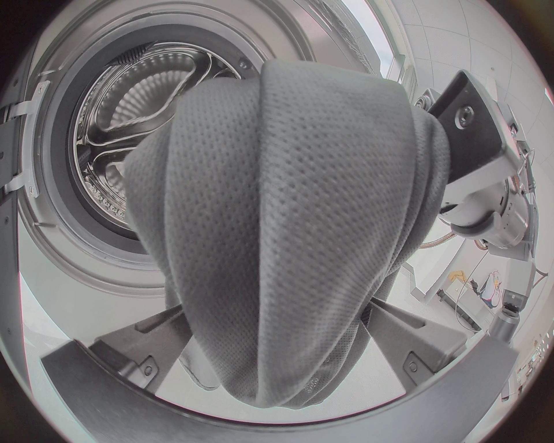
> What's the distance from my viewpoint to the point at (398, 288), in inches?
48.1 inches, roughly.
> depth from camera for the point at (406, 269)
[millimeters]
About 1665 millimeters.
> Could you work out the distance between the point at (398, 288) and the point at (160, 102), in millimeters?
About 2102 millimeters.
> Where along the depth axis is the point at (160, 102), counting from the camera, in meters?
The point at (160, 102) sits about 0.247 meters away.
